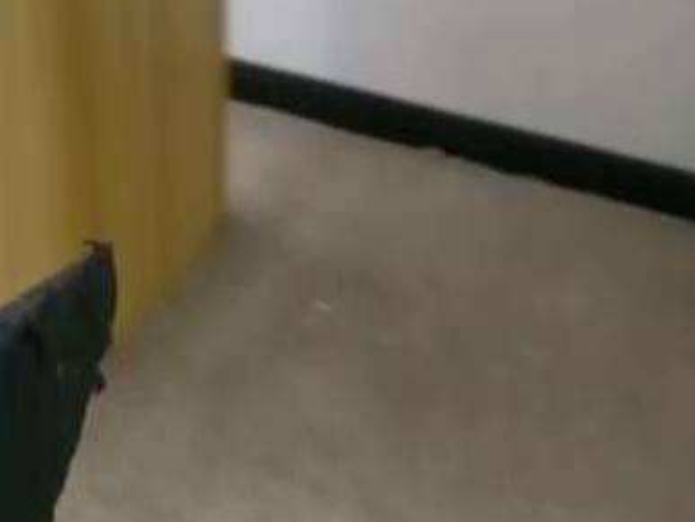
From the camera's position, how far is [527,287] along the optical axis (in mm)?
1023

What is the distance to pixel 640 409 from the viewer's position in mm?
873

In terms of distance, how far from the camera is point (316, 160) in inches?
47.90

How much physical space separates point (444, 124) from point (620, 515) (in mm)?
569

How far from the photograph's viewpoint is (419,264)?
1042mm

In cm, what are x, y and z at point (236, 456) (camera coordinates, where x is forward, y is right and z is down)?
(76.9, -9.7, 12.8)

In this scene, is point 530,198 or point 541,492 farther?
point 530,198

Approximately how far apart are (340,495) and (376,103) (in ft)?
1.954

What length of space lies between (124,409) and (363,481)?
0.225m

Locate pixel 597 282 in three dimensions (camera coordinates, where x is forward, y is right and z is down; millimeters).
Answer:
(1043, 303, 19)

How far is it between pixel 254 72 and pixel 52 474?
48.21 inches

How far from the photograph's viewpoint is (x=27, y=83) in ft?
2.309

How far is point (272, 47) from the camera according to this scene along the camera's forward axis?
1293 mm

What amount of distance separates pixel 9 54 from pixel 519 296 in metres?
0.582

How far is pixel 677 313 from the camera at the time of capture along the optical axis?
1012 mm

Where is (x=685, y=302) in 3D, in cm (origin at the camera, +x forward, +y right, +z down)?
(103.4, 41.0, 3.7)

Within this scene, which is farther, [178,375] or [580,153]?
[580,153]

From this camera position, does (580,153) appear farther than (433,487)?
Yes

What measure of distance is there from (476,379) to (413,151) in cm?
43.5

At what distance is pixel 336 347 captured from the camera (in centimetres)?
90.5

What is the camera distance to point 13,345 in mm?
104
